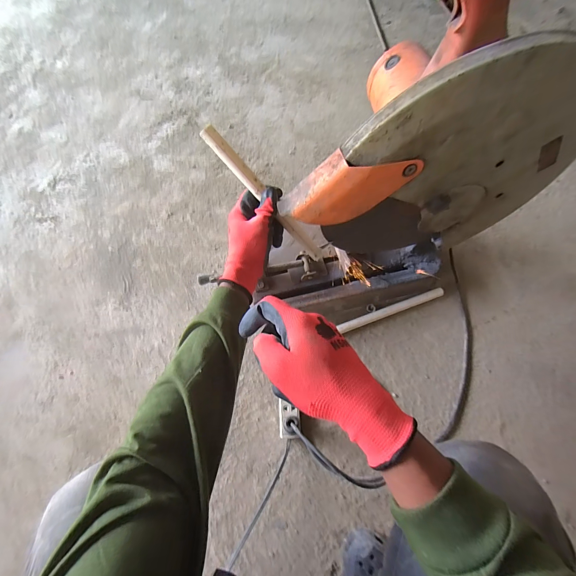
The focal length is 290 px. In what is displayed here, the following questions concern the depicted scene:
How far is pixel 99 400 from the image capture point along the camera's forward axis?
680mm

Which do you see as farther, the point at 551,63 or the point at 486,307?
the point at 486,307

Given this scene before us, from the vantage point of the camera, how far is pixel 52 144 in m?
1.01

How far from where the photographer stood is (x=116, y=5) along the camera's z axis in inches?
52.09

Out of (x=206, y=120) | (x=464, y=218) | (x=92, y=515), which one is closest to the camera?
(x=92, y=515)

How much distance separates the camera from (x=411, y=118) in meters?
0.26

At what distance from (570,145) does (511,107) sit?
158mm

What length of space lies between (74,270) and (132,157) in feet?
1.41

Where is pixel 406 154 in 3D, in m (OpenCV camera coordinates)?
(0.119, -0.134, 0.287)

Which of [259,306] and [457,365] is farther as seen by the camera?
[457,365]

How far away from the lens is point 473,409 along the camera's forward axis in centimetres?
62.2

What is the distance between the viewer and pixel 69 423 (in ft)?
2.18

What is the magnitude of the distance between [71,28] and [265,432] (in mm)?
1869

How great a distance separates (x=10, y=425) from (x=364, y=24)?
176.1cm

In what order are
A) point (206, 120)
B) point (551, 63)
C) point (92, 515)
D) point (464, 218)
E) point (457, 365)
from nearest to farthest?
1. point (92, 515)
2. point (551, 63)
3. point (464, 218)
4. point (457, 365)
5. point (206, 120)

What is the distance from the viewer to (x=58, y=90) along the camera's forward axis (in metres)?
1.12

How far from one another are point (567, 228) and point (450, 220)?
661mm

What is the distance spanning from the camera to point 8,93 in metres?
1.15

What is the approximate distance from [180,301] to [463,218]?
64.8 centimetres

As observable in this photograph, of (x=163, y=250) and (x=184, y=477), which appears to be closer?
(x=184, y=477)

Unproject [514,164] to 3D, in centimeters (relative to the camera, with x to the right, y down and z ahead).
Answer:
(27.4, -14.9, 34.7)

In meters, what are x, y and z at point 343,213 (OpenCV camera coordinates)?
(0.066, -0.089, 0.340)

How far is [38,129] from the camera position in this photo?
1.05 m
